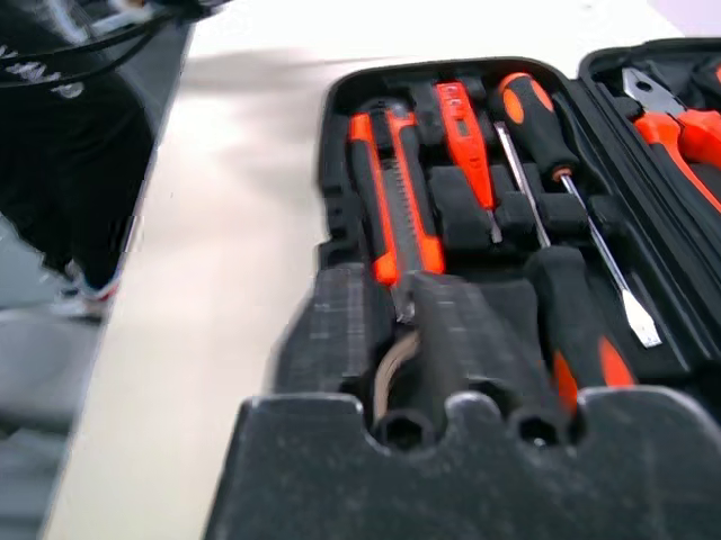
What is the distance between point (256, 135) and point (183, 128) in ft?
0.17

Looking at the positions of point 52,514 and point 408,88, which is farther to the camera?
point 408,88

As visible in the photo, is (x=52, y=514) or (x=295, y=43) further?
(x=295, y=43)

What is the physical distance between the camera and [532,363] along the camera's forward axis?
0.255 feet

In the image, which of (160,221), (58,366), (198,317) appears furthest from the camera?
(58,366)

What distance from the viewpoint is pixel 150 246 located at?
0.771ft

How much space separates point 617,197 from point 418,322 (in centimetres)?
16.4

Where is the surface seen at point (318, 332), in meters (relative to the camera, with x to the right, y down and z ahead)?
(-0.006, 0.012, 0.078)

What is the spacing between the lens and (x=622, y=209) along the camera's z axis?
0.644ft

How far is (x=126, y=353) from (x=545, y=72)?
0.896 feet

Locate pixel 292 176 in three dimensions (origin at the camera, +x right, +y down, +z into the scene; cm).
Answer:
(-3.7, -5.4, 26.2)

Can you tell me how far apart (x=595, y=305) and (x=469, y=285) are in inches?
4.27

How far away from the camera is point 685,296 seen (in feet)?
0.55

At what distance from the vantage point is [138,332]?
0.20 metres

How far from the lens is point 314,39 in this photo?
362 mm

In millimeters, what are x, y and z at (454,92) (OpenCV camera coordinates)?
(59, -103, 262)

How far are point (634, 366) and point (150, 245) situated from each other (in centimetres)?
22.9

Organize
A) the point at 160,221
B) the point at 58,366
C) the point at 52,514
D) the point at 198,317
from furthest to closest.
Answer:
the point at 58,366, the point at 160,221, the point at 198,317, the point at 52,514

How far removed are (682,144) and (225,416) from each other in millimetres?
259

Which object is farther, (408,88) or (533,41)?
(533,41)

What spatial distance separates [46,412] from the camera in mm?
310

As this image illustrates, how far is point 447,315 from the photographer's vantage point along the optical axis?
8.4cm

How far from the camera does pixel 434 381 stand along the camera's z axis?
74 millimetres
